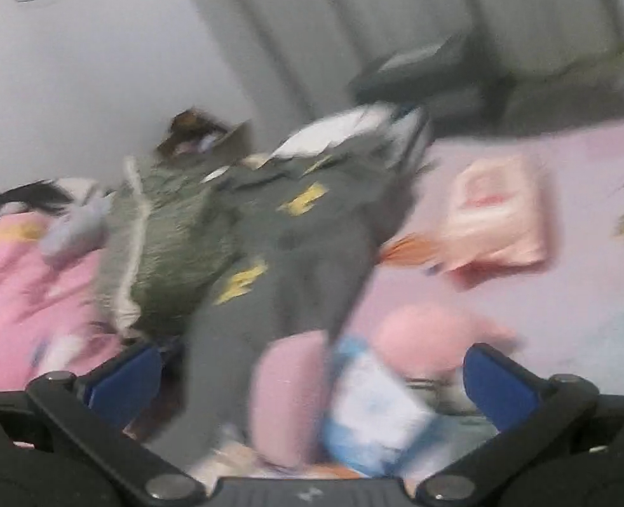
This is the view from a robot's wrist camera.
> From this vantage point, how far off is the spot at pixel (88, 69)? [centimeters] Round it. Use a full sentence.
Looking through the camera, the spot at pixel (88, 69) is about 262 cm away.
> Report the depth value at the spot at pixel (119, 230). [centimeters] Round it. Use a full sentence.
Measured from the camera, the spot at pixel (119, 230) is 89 cm away.
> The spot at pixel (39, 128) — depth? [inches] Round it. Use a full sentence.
The distance between the lens and the spot at pixel (39, 128) is 94 in.
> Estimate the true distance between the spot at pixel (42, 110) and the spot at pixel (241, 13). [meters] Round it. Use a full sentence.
Between the spot at pixel (42, 110) and the spot at pixel (241, 13), the distance is 1.36 m.
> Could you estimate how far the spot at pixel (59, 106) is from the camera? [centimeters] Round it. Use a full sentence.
In camera coordinates, the spot at pixel (59, 106) has a depth of 247 cm.
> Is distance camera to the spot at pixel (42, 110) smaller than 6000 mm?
Yes
